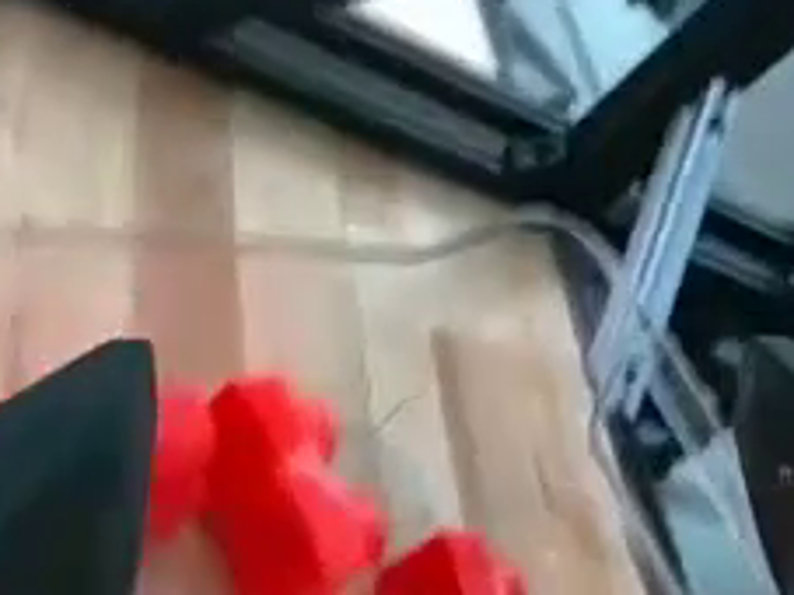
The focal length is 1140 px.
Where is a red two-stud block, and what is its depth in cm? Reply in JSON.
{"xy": [295, 526], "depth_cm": 30.8}
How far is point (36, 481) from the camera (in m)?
0.07
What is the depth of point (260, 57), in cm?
48.2
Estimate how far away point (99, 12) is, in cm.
44.7
